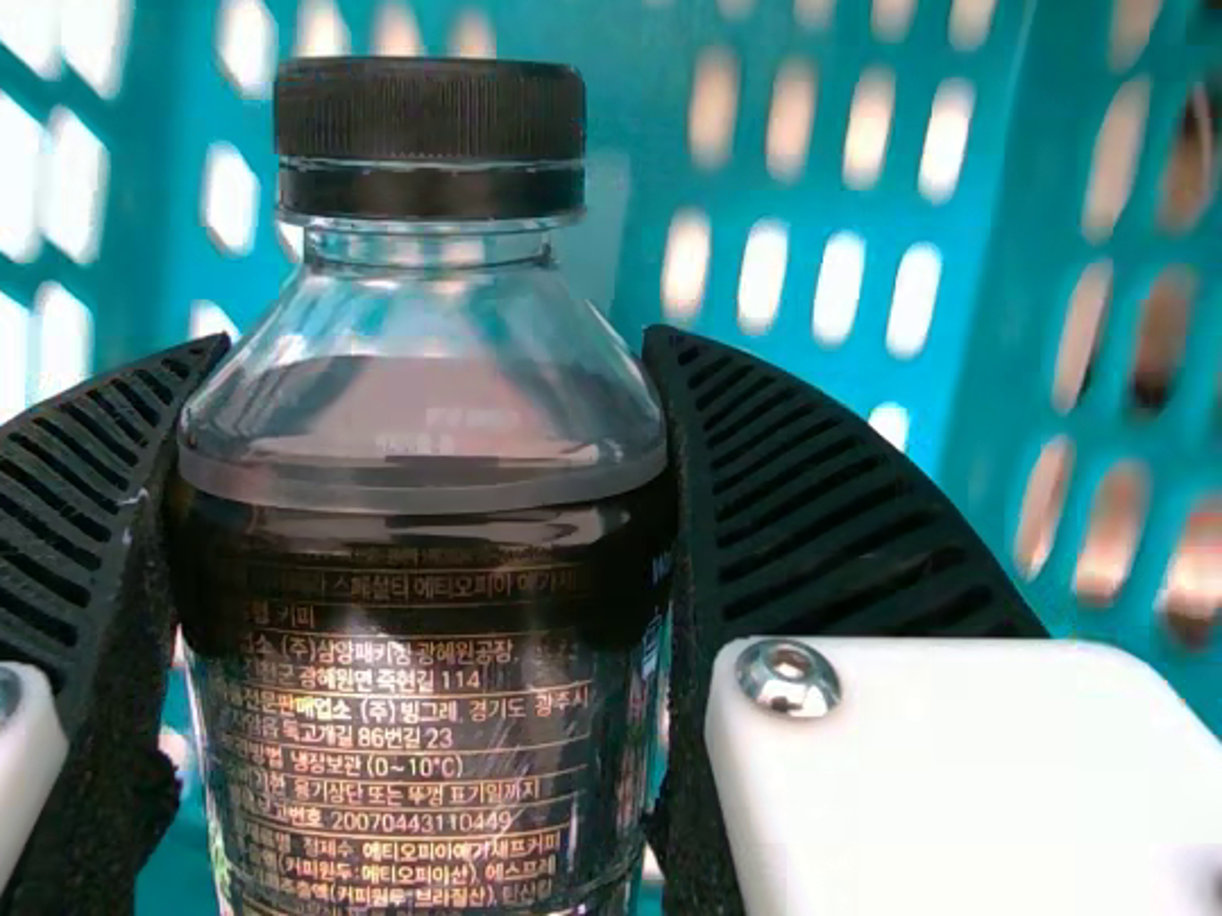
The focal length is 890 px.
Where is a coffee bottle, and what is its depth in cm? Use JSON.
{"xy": [431, 622], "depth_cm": 8.9}
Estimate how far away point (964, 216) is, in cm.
20.4
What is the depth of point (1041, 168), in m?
0.19
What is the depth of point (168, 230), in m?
0.21
